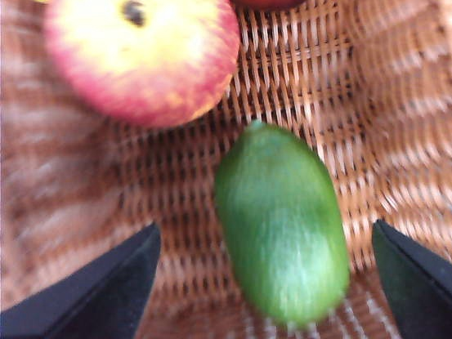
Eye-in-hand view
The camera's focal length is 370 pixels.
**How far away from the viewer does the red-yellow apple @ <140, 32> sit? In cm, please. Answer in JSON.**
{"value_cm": 12.4}

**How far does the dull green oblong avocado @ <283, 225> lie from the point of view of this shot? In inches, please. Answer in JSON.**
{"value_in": 5.4}

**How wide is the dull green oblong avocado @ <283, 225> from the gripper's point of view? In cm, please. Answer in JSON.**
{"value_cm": 4.9}

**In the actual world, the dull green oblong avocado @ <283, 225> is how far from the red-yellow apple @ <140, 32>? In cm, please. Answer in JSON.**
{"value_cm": 8.4}

